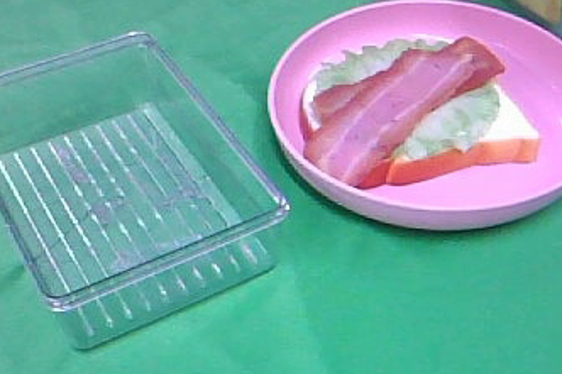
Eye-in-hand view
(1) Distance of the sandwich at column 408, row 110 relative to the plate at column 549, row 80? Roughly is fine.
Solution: 11 cm.
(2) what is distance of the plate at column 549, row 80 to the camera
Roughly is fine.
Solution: 56 cm.
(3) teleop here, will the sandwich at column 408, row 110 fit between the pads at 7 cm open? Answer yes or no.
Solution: No.
